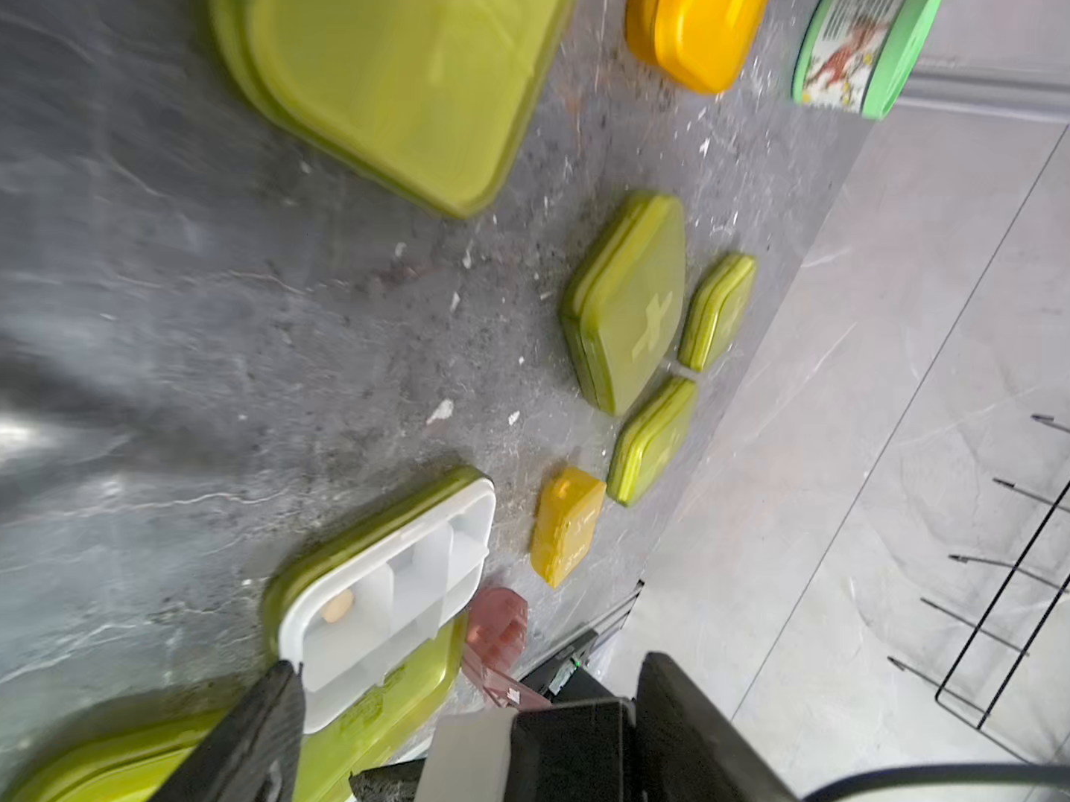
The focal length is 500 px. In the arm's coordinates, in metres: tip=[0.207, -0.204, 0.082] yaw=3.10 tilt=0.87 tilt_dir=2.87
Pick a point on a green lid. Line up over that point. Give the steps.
Green lid: at (725, 293)
Where the gripper would land: (467, 691)
Offset right in the picture ≈ 0.313 m
Offset up in the picture ≈ -0.047 m (measured in the arm's xy plane; from this camera angle, the point appears above the landing spot)
Picture right, in the arm's axes = (cos(yaw), sin(yaw)) = (cos(3.10), sin(3.10)) = (-0.999, 0.042)
Picture up, in the arm's axes = (-sin(yaw), cos(yaw)) = (-0.042, -0.999)
Move = offset right × picture right + offset up × picture up = 0.313 × (-0.999, 0.042) + (-0.047) × (-0.042, -0.999) = (-0.311, 0.060) m
New position = tip + move = (0.207, -0.204) + (-0.311, 0.060) = (-0.104, -0.144) m
Distance to move = √((-0.311)² + 0.060²) = 0.317 m
Lined up before moving (within 0.02 m)? 0.317 ≥ 0.02, so no
